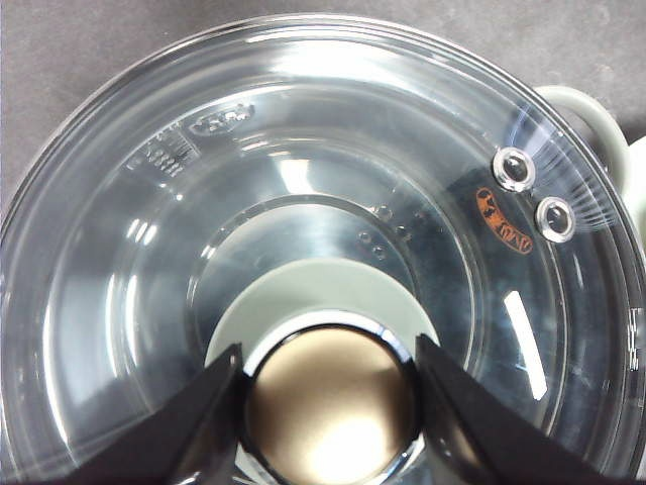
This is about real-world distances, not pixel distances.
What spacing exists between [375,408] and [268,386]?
1.01 inches

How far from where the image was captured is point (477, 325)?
256mm

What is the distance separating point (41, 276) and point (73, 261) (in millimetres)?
14

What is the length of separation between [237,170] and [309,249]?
6.2 centimetres

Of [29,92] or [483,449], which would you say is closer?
[483,449]

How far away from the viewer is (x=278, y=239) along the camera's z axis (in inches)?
10.65

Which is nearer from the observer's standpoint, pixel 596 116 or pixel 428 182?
pixel 596 116

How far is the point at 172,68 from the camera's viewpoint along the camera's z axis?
160 millimetres

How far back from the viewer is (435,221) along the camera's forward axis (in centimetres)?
26.0

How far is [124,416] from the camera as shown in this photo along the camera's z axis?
0.693 ft

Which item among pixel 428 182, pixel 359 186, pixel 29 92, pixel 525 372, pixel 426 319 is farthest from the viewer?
pixel 29 92

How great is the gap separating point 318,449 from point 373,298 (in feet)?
0.166

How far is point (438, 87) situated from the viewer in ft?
0.578

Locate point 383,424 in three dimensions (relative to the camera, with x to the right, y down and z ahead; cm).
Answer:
(1.1, 4.3, 10.8)

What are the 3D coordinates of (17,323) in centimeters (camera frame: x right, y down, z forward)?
(-11.4, 2.9, 16.5)

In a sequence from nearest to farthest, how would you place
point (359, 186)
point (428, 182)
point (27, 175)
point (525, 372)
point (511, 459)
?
point (511, 459), point (27, 175), point (525, 372), point (428, 182), point (359, 186)

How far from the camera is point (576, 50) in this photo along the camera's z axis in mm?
327

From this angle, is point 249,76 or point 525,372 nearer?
point 249,76

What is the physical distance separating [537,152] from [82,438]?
0.687ft

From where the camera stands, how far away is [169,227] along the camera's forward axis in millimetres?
232

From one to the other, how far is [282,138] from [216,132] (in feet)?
0.117

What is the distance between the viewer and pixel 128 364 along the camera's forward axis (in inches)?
8.91

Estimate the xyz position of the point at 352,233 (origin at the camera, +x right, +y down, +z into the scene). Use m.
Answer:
(0.010, -0.005, 0.278)
